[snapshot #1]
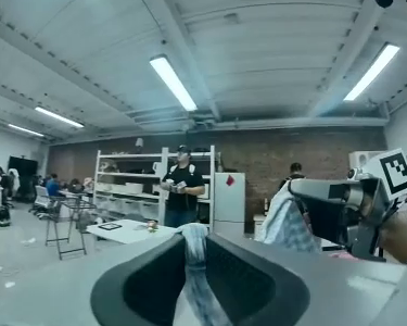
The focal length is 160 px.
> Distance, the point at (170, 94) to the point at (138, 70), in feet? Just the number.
2.5
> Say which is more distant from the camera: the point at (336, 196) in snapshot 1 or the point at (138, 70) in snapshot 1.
point at (138, 70) in snapshot 1
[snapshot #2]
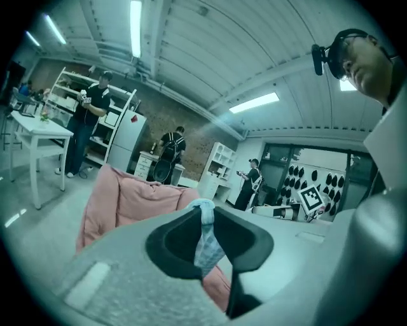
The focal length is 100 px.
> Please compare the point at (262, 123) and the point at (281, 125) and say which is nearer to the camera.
point at (281, 125)
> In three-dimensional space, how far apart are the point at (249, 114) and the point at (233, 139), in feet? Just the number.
4.5
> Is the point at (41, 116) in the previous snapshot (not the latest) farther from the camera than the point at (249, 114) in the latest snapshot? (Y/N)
Y
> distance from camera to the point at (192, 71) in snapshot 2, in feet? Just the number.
5.6
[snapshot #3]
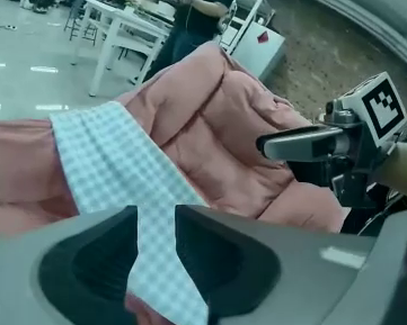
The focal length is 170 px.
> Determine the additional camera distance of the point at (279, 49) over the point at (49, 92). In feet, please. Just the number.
3.3
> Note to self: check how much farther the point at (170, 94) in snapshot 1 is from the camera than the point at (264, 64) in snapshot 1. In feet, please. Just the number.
2.8
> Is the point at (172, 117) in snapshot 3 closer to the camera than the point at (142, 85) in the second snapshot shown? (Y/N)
Y
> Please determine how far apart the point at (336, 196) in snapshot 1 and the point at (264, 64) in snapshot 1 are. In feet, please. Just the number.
7.7
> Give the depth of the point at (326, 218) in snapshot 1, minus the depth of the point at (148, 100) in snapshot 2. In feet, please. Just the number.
-6.8
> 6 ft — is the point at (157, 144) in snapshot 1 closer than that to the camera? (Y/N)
N
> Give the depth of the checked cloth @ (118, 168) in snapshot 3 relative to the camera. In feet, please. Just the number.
0.9
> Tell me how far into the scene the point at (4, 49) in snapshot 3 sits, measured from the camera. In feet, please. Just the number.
2.3
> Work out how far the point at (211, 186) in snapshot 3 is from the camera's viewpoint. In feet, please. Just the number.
1.6
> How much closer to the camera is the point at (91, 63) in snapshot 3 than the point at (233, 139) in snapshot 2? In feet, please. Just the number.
7.3
